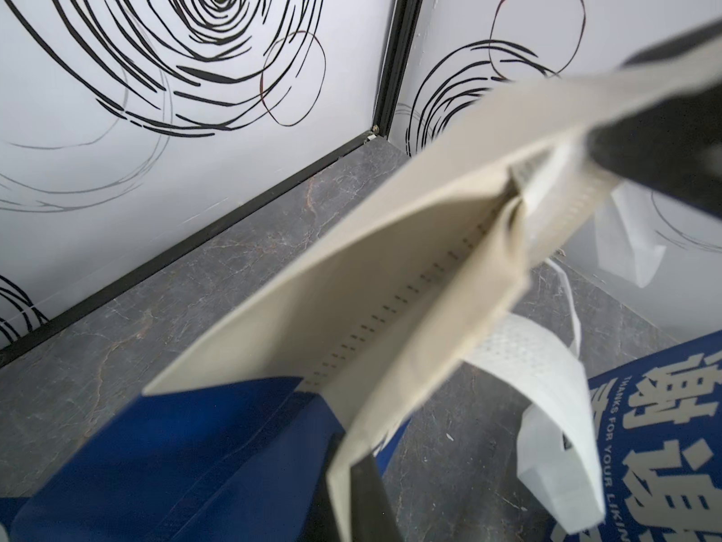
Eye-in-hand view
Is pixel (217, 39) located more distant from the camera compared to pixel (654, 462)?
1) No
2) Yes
2)
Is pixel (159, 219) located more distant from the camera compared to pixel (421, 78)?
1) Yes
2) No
2)
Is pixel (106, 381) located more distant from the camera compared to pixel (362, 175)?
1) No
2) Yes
1)
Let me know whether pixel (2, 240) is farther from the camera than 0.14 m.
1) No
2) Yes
2)
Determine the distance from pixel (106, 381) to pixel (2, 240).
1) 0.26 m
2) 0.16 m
2)
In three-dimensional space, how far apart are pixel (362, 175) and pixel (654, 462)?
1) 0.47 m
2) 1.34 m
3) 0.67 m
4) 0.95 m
1)
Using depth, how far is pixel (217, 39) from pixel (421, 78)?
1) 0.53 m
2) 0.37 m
2)
